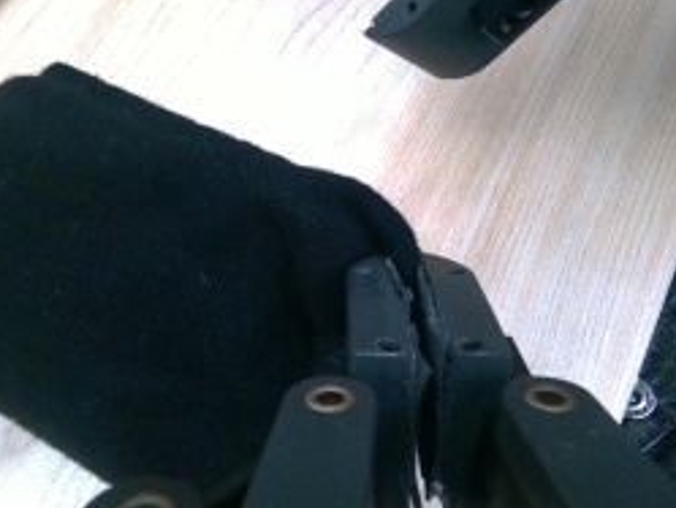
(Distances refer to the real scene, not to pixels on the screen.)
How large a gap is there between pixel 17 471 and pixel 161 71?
0.353ft

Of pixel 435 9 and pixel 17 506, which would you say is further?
pixel 17 506

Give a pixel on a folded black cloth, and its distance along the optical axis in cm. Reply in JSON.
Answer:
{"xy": [123, 300], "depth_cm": 9.4}

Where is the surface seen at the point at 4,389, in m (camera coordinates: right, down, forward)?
(-0.055, 0.022, 0.097)

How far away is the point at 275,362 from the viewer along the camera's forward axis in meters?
0.10

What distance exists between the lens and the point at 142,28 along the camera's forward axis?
0.552 ft

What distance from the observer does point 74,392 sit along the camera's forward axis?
9.6cm

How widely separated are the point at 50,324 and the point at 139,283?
1.6cm

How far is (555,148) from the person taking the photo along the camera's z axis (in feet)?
0.56

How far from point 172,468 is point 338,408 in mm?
46

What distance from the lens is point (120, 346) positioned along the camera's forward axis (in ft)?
0.31

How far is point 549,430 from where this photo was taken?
0.06 m

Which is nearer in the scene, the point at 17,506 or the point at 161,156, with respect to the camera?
the point at 161,156

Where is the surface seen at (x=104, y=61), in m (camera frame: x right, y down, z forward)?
(-0.064, -0.053, 0.164)

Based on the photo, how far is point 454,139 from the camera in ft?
0.55

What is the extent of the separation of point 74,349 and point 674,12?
20.2cm

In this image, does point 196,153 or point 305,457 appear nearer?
point 305,457

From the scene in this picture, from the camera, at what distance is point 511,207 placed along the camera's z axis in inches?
6.47
